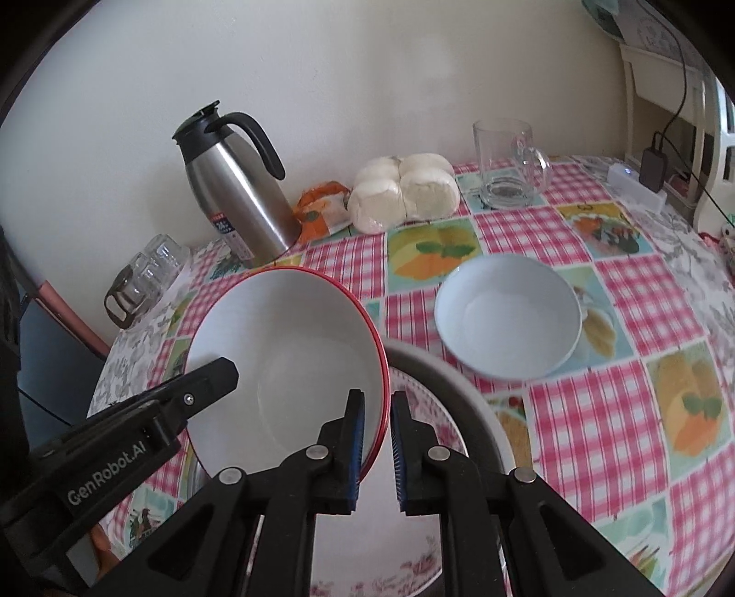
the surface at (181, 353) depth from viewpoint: 0.37 m.
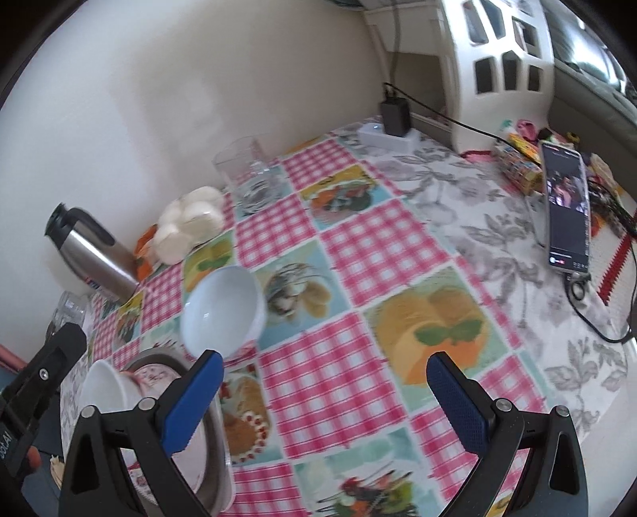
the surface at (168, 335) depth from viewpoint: 0.33 m.
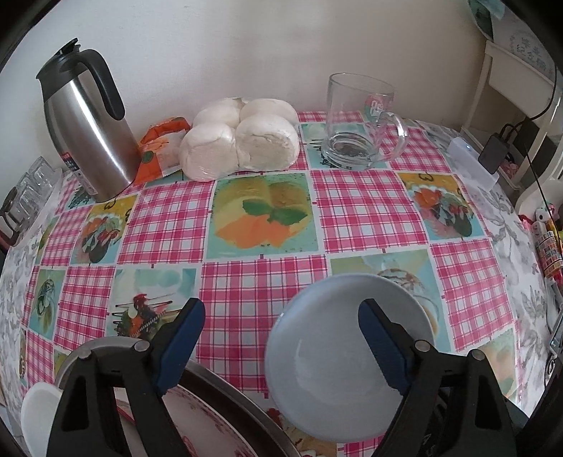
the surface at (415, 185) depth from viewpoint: 0.26 m.
